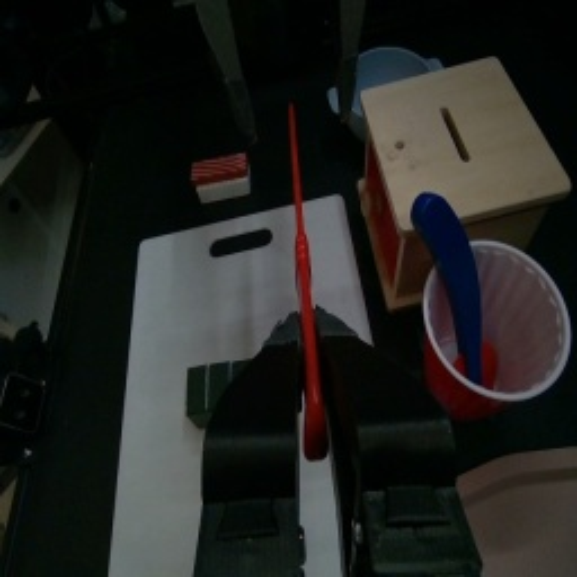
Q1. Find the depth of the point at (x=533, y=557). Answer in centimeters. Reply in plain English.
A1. From where the picture was taken, the point at (x=533, y=557) is about 28.4 cm away.

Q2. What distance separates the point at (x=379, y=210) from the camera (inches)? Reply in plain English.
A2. The point at (x=379, y=210) sits 15.0 in from the camera.

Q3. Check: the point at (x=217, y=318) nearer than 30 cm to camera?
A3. No.

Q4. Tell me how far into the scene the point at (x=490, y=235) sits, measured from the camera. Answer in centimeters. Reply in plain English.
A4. The range from the camera to the point at (x=490, y=235) is 31.8 cm.

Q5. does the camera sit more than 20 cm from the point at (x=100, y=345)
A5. Yes.

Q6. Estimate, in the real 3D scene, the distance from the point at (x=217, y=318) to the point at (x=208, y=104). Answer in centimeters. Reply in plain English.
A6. distance from the point at (x=217, y=318) to the point at (x=208, y=104) is roughly 30.8 cm

